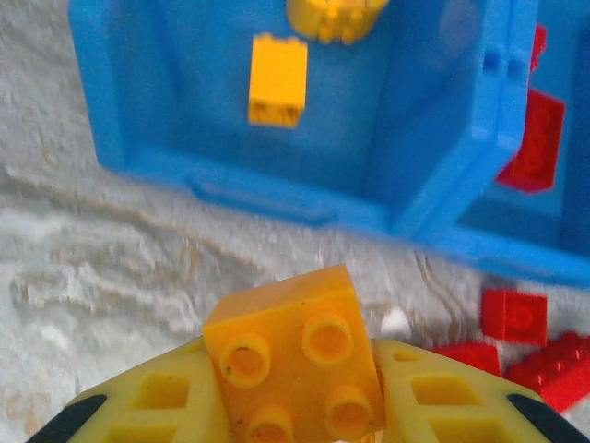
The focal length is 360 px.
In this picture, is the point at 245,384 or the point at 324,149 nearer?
the point at 245,384

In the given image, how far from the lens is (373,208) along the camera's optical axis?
0.182 m

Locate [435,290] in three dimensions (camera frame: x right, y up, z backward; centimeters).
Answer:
(9.1, -4.6, -24.1)

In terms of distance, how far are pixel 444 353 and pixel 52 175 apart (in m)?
0.257

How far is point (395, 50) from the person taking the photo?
0.242 metres

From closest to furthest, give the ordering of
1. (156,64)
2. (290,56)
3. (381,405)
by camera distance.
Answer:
(381,405), (156,64), (290,56)

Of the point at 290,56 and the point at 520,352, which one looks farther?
the point at 520,352

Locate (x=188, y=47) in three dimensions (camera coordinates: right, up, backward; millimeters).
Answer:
(-68, 106, -219)

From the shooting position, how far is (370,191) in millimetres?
222

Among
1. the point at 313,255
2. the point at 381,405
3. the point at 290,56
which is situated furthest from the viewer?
the point at 313,255

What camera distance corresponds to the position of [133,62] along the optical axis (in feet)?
0.461

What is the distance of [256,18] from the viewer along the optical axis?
24.1 cm

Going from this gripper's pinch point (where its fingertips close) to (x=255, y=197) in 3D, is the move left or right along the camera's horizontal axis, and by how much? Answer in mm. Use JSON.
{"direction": "left", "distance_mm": 22}

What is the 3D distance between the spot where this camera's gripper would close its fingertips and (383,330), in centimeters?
15.2

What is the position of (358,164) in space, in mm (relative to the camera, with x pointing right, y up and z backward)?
(39, 38, -239)

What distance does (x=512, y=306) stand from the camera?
0.227 m

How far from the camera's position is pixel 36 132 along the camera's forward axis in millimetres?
210

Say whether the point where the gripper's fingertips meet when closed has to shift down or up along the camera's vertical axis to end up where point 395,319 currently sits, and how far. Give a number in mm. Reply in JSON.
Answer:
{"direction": "down", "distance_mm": 28}

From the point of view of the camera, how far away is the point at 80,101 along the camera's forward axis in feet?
0.712

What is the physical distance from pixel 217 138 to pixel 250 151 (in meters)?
0.022

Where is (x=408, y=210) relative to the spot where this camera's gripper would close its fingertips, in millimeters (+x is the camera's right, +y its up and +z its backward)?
(49, 40, -75)

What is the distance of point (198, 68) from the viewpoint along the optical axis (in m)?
0.229

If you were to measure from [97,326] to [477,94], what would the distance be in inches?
8.72

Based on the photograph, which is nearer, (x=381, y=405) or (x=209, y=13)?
(x=381, y=405)

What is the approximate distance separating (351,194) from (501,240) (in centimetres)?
9.0

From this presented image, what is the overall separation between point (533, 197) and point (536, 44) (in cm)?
10.3

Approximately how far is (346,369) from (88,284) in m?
0.187
